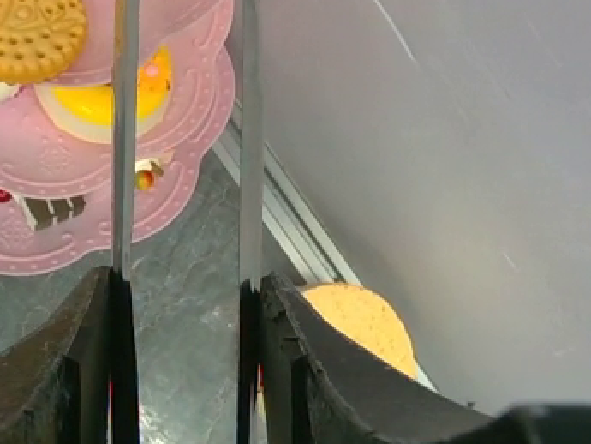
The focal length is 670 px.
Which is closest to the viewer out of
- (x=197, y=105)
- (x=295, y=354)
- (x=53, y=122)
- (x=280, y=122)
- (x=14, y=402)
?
(x=14, y=402)

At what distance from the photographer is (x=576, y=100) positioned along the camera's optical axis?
280 mm

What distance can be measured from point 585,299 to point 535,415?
1.100 feet

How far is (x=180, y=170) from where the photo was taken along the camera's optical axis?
43.6 centimetres

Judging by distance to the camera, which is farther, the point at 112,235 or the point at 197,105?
the point at 112,235

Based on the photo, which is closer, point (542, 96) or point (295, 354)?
point (295, 354)

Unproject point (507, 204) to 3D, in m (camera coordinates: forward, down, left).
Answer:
(0.352, -0.009, -0.104)

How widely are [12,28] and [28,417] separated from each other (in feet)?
0.593

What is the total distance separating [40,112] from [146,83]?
59 mm

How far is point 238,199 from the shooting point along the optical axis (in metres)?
0.464

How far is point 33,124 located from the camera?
1.054ft

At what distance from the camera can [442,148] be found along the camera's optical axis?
36.3cm

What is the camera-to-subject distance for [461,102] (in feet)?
1.084

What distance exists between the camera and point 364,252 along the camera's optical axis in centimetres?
50.8

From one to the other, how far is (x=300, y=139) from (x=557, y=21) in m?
0.231

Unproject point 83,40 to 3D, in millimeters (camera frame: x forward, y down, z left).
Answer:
(226, -64, 74)

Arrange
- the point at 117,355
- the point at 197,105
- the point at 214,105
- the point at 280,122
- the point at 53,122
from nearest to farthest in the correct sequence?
the point at 117,355 < the point at 53,122 < the point at 197,105 < the point at 214,105 < the point at 280,122

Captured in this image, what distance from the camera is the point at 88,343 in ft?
0.334

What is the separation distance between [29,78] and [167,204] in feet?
0.716

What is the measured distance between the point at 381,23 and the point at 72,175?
0.170 meters

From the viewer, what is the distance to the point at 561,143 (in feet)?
0.983

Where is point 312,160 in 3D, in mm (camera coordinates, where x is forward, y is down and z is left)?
(480, -44, -11)
